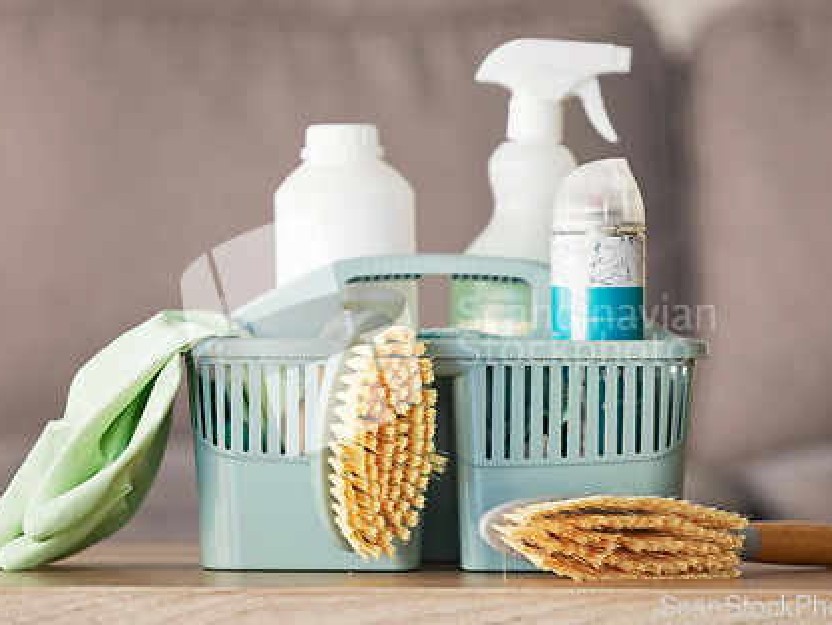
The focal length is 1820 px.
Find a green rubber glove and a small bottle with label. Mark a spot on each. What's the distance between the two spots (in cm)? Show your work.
Green rubber glove: at (97, 447), depth ≈ 118.1 cm
Small bottle with label: at (597, 254), depth ≈ 112.8 cm
Difference in the image plane ≈ 34.3 cm
Depth difference = 118.1 - 112.8 = 5.3 cm
Straight-line distance = sqrt(difference in the image plane^2 + depth difference^2) = sqrt(34.3^2 + 5.3^2) = 34.7 cm
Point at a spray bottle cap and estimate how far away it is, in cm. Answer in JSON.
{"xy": [553, 83], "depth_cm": 131.1}
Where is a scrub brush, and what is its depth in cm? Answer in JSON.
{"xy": [662, 537], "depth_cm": 110.1}
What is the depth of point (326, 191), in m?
1.240
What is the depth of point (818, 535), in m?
1.199
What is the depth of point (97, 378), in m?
1.188
